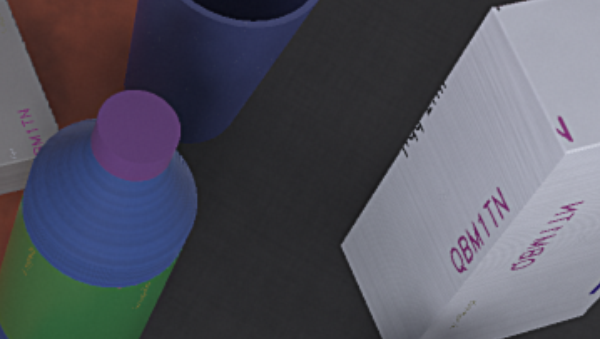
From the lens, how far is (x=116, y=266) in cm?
70.1

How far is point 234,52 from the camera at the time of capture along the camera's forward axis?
2.587ft

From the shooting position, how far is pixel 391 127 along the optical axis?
903mm

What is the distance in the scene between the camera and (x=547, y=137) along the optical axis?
68.8cm

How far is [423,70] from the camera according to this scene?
924 mm

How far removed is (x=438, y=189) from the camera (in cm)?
76.9

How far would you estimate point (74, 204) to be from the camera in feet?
2.272

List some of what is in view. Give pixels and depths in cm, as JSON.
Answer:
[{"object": "bottle", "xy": [94, 241], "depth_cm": 69.5}]

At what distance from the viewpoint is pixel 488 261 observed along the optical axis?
755mm
